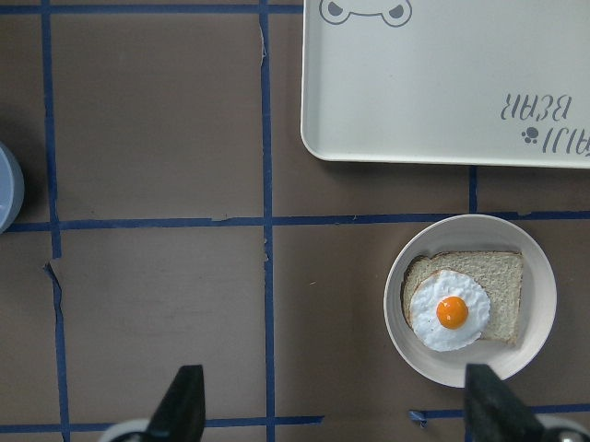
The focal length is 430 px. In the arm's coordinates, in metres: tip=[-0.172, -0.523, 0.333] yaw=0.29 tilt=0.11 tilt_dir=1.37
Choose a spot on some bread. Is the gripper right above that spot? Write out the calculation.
Bread: pixel (496, 271)
Spot straight below the gripper: (295, 266)
Gap right in the image ≈ 0.231 m
Gap up in the image ≈ -0.007 m
Image right, in the arm's axes = (cos(yaw), sin(yaw)) = (cos(0.29), sin(0.29)) = (0.958, 0.286)
Image up, in the arm's axes = (-sin(yaw), cos(yaw)) = (-0.286, 0.958)
Move = gap right × image right + gap up × image up = 0.231 × (0.958, 0.286) + (-0.007) × (-0.286, 0.958) = (0.223, 0.059) m
Goal = tip + move = (-0.172, -0.523) + (0.223, 0.059) = (0.051, -0.464) m
Distance to move = √(0.223² + 0.059²) = 0.231 m
Lined up (within 0.02 m)? 0.231 ≥ 0.02, so no
